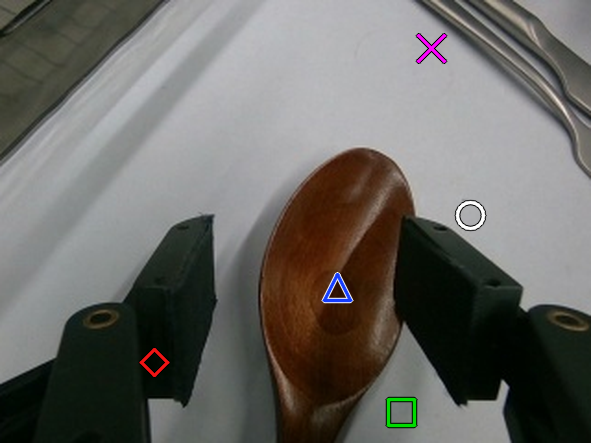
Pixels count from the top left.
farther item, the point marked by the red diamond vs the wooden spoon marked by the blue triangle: The wooden spoon marked by the blue triangle.
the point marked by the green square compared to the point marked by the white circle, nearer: The point marked by the green square.
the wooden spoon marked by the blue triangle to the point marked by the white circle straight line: 6.5 centimetres.
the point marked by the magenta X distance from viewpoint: 16.7 centimetres.
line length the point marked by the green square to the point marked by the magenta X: 13.8 centimetres.
